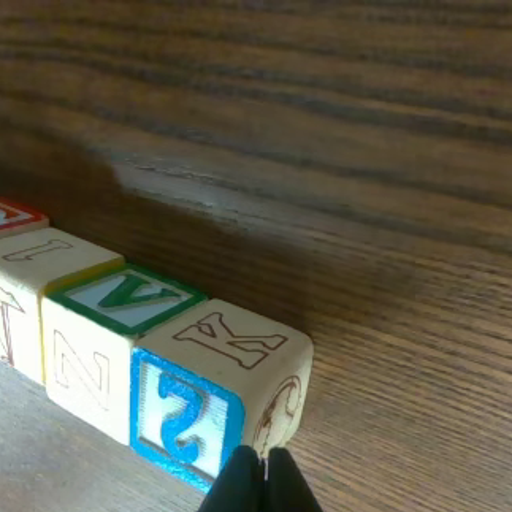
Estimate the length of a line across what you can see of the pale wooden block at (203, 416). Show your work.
True size: about 4.1 cm
Edges: (180, 476), (247, 310)
Apparent size = sqrt((247 - 180)^2 + (476 - 310)^2) = 179 px
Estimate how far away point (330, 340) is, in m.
0.120
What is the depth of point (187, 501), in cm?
16.7
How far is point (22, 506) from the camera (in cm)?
23.1
